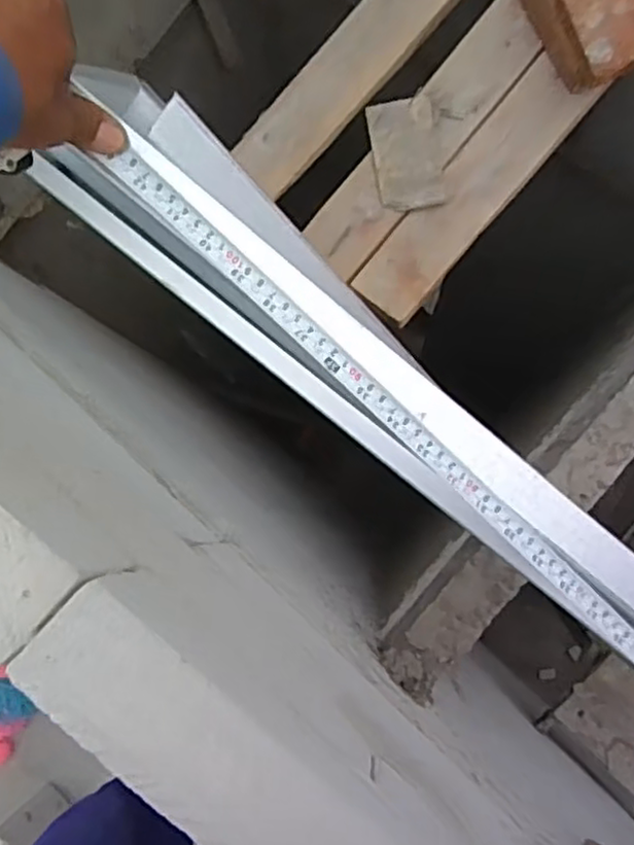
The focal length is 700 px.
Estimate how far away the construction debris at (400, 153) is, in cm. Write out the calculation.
Edges: (394, 101), (417, 211)
True size ≈ 18.1 cm
Size in pixels = sqrt((417 - 394)^2 + (211 - 101)^2) = 112 px
Distance from the camera = focal length * true size / size in pixels = 700 * 18.1 / 112 = 113.1 cm
